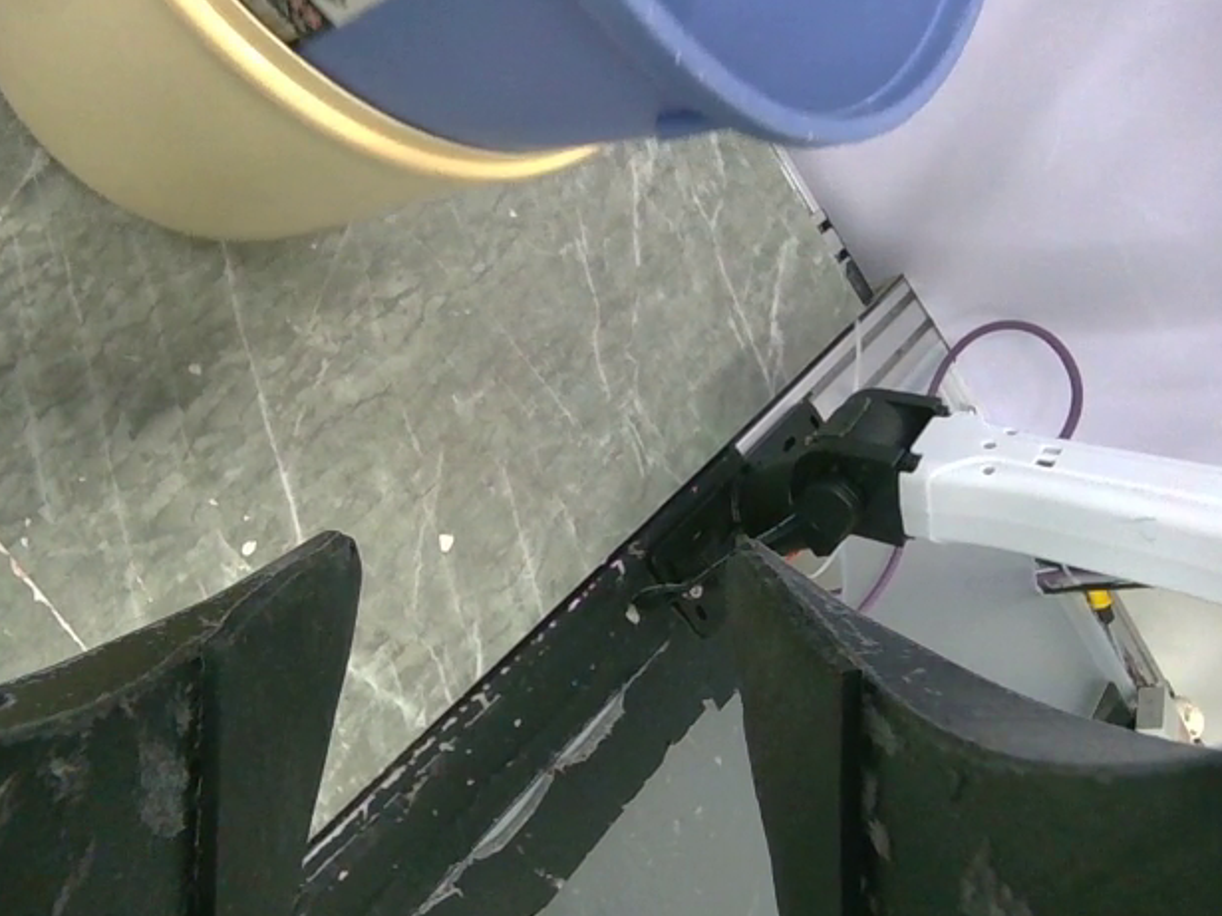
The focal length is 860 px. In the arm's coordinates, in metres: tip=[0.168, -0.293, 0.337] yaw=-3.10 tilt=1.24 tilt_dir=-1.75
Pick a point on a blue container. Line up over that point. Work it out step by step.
Blue container: pixel (692, 50)
Where the gripper would land: (206, 646)
Error right in the image ~ 0.019 m
Error up in the image ~ 0.097 m
Image right, in the arm's axes = (cos(yaw), sin(yaw)) = (cos(-3.10), sin(-3.10)) = (-0.999, -0.042)
Image up, in the arm's axes = (-sin(yaw), cos(yaw)) = (0.042, -0.999)
Move = error right * image right + error up * image up = 0.019 * (-0.999, -0.042) + 0.097 * (0.042, -0.999) = (-0.015, -0.098) m
New position = tip + move = (0.168, -0.293) + (-0.015, -0.098) = (0.153, -0.391) m
Length of the move = sqrt((-0.015)**2 + (-0.098)**2) = 0.099 m
Already lined up (within 0.02 m)? 0.099 >= 0.02, so no
